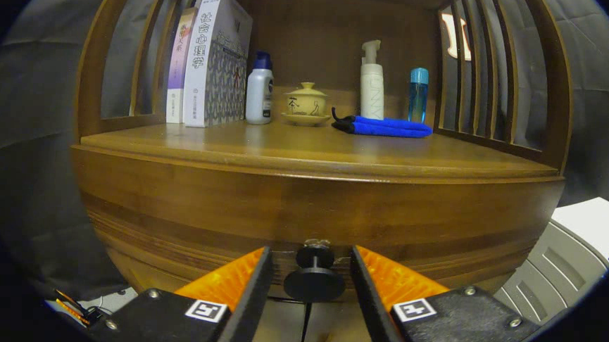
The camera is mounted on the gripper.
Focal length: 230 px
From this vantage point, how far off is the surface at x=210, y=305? I'd say 7.1 centimeters.
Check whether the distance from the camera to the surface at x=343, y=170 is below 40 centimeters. Yes.
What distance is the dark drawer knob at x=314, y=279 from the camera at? About 12.2 centimeters from the camera.
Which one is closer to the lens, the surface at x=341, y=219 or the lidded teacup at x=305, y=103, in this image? Pretty sure it's the surface at x=341, y=219.
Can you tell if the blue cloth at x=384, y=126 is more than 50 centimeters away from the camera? No.
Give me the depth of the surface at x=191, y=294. It's about 8.4 centimeters away.
